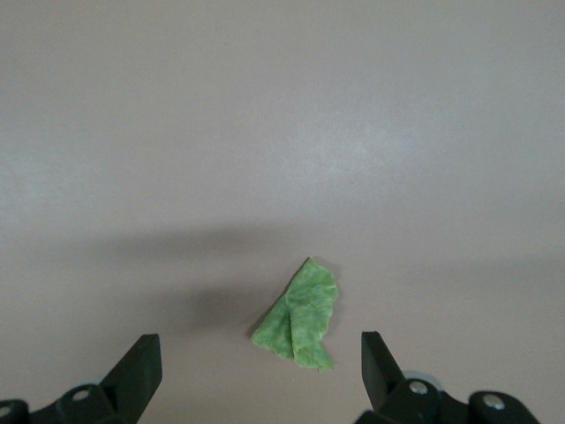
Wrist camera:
distance from camera to the lettuce (mm): 361
